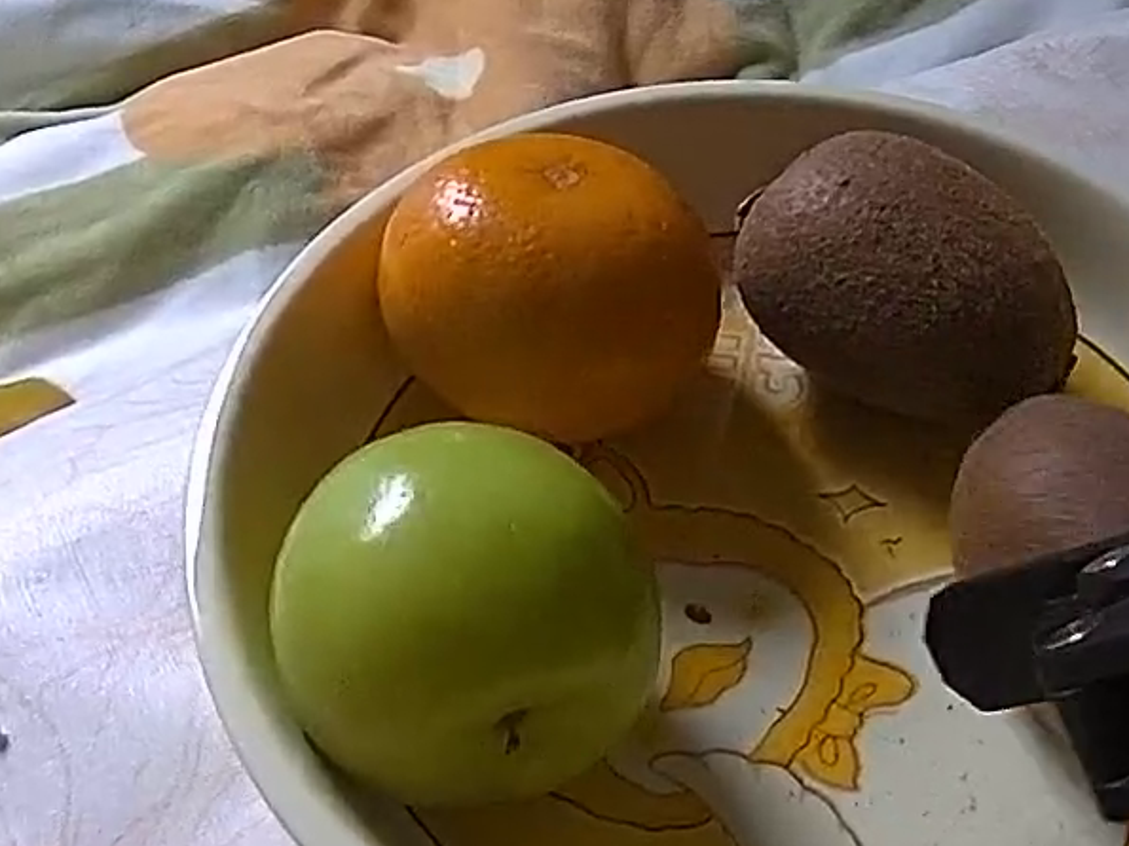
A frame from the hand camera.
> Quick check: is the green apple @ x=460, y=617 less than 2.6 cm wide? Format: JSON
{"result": false}
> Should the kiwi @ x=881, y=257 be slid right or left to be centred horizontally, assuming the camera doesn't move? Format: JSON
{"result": "left"}
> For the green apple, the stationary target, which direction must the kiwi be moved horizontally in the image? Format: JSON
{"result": "left"}
